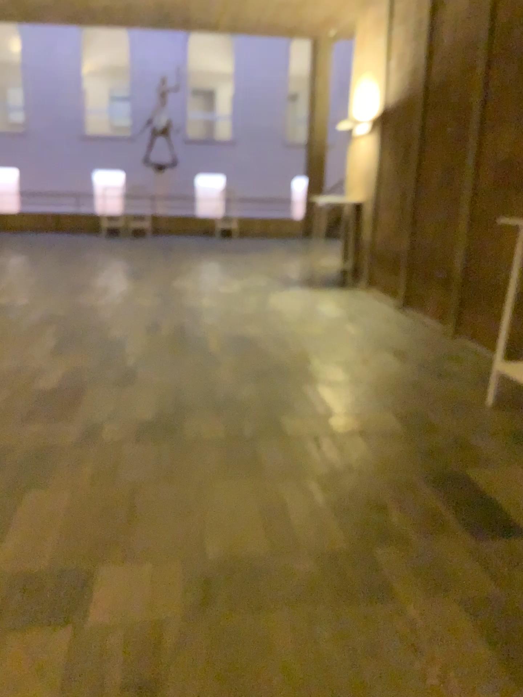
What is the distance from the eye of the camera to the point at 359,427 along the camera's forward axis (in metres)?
3.44

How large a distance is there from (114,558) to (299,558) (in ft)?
2.24

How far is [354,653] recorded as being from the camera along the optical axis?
177 centimetres

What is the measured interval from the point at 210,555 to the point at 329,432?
4.30 feet

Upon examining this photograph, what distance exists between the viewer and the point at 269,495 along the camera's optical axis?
2648mm

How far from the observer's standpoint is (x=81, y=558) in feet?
7.11

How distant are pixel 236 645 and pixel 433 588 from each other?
2.41 ft

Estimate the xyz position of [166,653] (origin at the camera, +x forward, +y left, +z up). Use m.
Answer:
(1.75, 0.28, -0.92)

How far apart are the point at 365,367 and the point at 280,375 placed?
72 centimetres

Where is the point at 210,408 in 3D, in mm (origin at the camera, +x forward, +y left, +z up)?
(3666, 313, -418)

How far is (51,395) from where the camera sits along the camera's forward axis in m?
3.80

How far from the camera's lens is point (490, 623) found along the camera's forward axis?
1.91 meters

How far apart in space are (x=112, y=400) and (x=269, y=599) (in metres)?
2.06

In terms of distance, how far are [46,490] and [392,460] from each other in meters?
1.68

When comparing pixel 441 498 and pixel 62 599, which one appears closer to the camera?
pixel 62 599

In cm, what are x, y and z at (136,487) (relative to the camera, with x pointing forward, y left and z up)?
(268, 56, -66)

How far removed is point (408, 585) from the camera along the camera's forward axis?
6.84 ft

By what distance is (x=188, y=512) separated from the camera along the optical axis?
249 centimetres

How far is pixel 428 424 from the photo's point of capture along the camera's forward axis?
351cm
